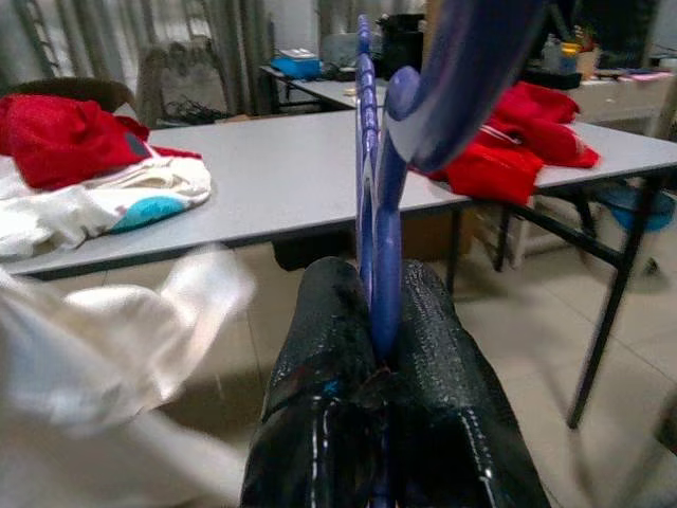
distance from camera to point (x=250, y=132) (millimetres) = 923
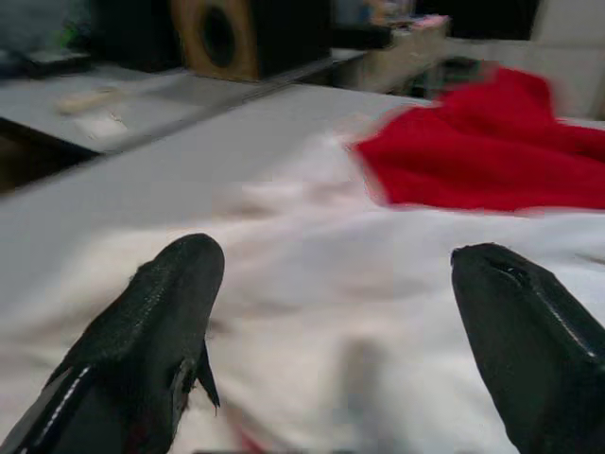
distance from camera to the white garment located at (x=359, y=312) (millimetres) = 165
